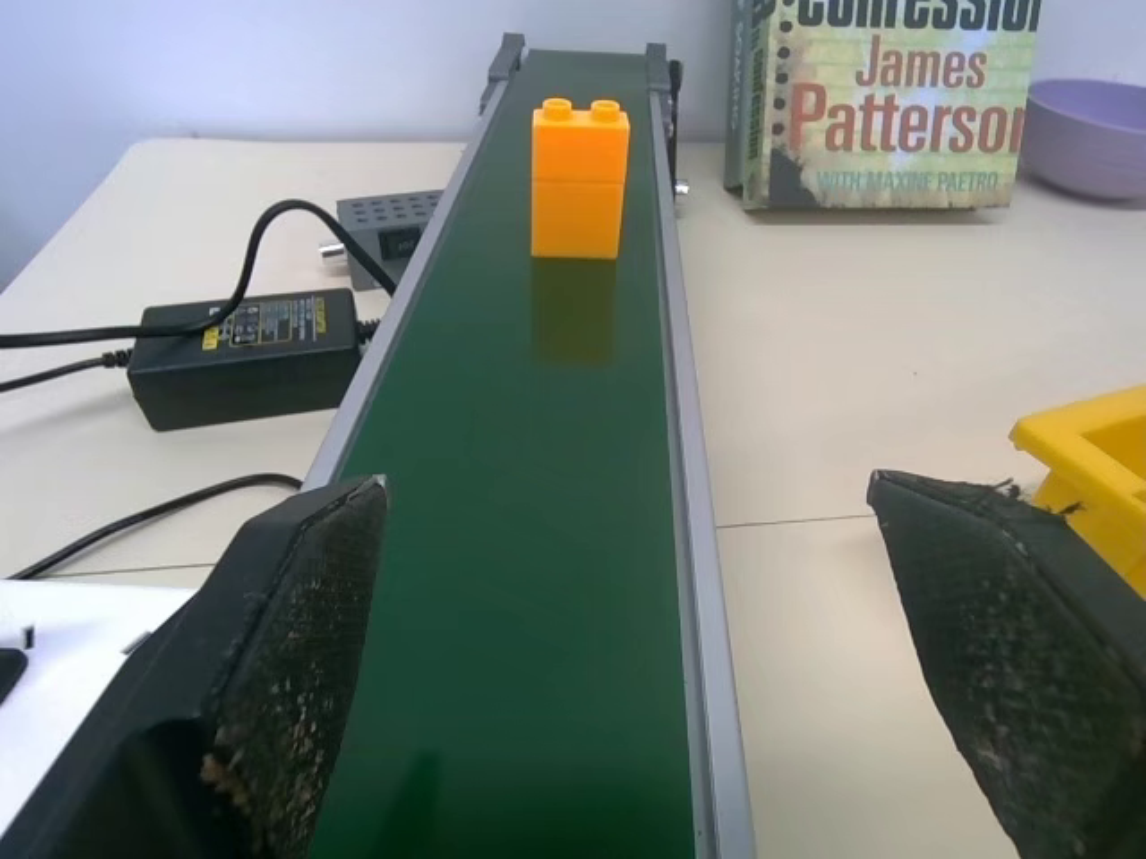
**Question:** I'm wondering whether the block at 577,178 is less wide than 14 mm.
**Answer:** No.

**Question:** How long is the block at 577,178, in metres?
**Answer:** Around 0.050 m long.

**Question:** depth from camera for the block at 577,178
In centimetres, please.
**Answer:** That's 23.6 cm.

